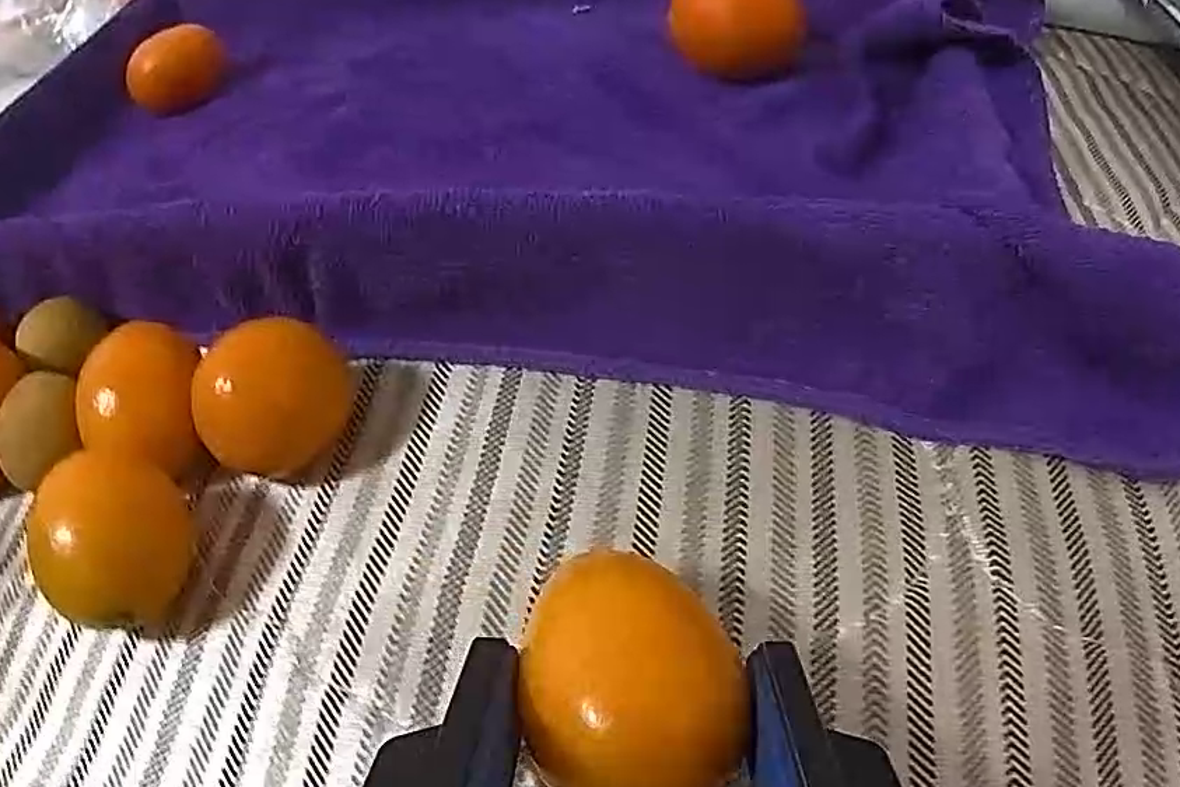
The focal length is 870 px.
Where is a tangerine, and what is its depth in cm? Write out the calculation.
Location: (634, 691)
Endpoints: (518, 689), (746, 689)
Apparent span = 746 − 518 = 228 px
Real span ≈ 2.9 cm
Depth = focal length × real span / apparent span = 870 × 2.9 / 228 = 11.1 cm
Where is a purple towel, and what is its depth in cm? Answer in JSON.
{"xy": [457, 147], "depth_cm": 23.6}
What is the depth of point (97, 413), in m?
0.153
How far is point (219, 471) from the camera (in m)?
0.168
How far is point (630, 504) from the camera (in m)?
0.156
